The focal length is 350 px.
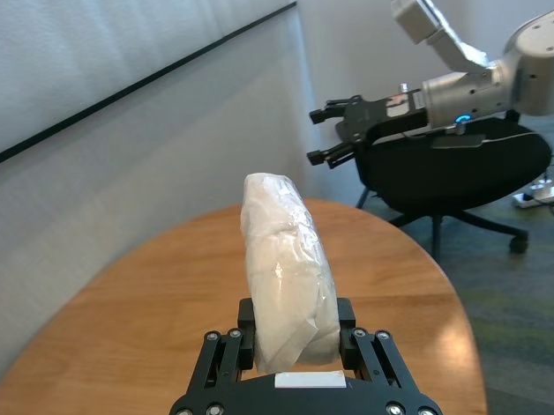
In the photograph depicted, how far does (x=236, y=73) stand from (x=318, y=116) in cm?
50.8

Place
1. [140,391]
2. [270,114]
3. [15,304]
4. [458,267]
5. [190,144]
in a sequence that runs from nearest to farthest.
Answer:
[140,391] → [15,304] → [190,144] → [270,114] → [458,267]

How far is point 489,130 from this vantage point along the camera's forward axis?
3.892ft

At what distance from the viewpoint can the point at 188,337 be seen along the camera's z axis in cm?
42.8

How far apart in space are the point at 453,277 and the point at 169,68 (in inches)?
45.30

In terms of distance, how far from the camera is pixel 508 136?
1.12 meters

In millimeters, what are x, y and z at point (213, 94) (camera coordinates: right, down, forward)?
(-156, -275, 843)

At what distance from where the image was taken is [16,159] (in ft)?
1.64

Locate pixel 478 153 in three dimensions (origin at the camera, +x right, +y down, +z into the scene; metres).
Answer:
(0.631, -0.168, 1.083)

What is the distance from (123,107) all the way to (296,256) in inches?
23.63

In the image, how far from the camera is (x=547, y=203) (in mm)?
1392

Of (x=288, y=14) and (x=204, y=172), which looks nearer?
(x=204, y=172)

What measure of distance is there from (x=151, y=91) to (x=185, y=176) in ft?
0.64

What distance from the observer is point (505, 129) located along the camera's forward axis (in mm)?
1158

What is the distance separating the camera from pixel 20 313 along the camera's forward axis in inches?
20.22

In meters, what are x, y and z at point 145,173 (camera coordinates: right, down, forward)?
(-0.264, -0.069, 0.694)

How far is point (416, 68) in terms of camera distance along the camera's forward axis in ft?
3.68

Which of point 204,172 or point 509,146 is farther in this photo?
point 509,146

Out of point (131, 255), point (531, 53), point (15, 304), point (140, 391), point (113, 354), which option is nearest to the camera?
point (531, 53)

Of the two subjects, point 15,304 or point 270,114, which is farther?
point 270,114

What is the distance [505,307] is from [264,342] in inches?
48.55

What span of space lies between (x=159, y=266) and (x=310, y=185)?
835mm

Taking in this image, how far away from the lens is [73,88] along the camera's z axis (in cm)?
54.9
